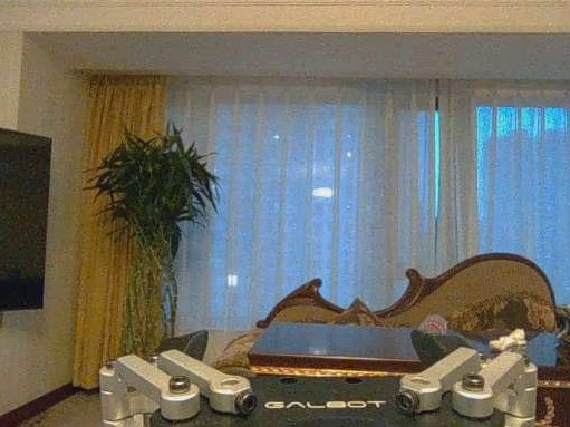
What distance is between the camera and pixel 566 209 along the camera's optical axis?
10.354ft

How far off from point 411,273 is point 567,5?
1648 mm

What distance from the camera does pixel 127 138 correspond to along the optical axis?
8.343ft

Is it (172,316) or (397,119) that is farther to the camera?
(397,119)

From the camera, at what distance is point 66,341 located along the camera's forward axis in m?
3.054

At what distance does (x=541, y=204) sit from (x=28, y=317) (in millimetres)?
3550

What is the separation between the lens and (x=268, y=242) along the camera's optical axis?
328.3 centimetres

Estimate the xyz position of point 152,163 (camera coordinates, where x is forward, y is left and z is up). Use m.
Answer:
(2.469, 0.738, 0.277)

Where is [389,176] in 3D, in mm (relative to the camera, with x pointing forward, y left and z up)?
(3263, -774, 270)

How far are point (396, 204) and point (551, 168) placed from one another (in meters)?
1.157

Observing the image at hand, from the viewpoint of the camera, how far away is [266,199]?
331.1cm

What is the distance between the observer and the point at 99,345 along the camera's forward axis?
3.128 meters

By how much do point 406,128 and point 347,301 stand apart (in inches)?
53.07

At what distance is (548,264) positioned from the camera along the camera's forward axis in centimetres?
310.3

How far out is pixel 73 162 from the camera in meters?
3.110

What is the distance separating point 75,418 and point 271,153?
7.260 feet

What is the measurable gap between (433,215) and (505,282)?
870 millimetres

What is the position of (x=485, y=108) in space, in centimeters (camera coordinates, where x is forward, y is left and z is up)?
(328.2, -148.9, 77.6)

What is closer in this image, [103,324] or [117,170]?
[117,170]

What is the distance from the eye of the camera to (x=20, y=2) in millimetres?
2615

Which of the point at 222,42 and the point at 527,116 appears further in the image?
the point at 527,116
